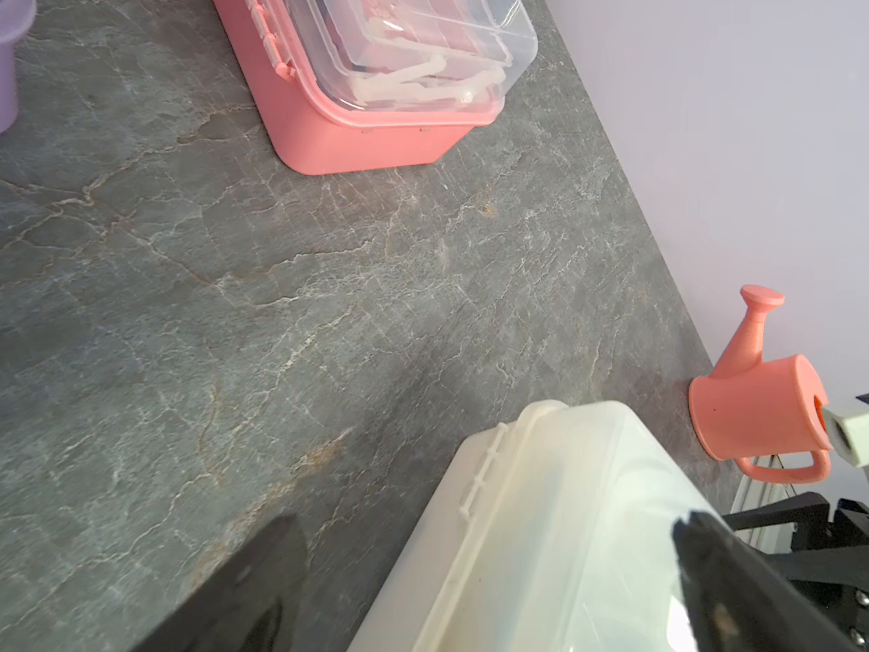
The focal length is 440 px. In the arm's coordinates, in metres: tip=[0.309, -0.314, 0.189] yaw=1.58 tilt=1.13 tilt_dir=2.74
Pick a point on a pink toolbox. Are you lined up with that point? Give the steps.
Pink toolbox: at (374, 16)
Going straight down, the gripper lands at: (250, 549)
Error right in the image ≈ -0.027 m (measured in the arm's xy plane; from this camera angle, the point appears right of the landing spot)
Error up in the image ≈ 0.208 m
Image right, in the arm's axes = (cos(yaw), sin(yaw)) = (cos(1.58), sin(1.58)) = (-0.009, 1.000)
Image up, in the arm's axes = (-sin(yaw), cos(yaw)) = (-1.000, -0.009)
Move = error right × image right + error up × image up = -0.027 × (-0.009, 1.000) + 0.208 × (-1.000, -0.009) = (-0.208, -0.029) m
New position = tip + move = (0.309, -0.314) + (-0.208, -0.029) = (0.101, -0.343) m
Length of the move = √((-0.208)² + (-0.029)²) = 0.210 m
Lined up (within 0.02 m)? 0.210 ≥ 0.02, so no
